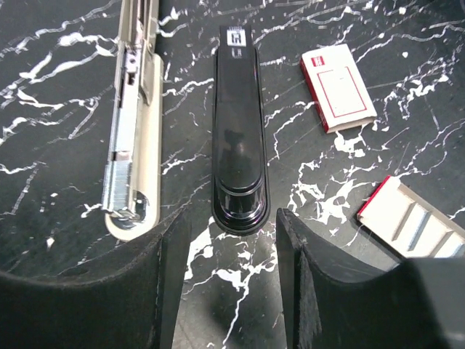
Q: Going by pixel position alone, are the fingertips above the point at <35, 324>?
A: yes
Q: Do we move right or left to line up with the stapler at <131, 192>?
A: left
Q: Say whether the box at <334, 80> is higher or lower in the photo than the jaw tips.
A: higher
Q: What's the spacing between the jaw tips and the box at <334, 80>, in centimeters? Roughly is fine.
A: 16 centimeters
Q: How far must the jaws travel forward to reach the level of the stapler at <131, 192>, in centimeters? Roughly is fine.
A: 4 centimeters
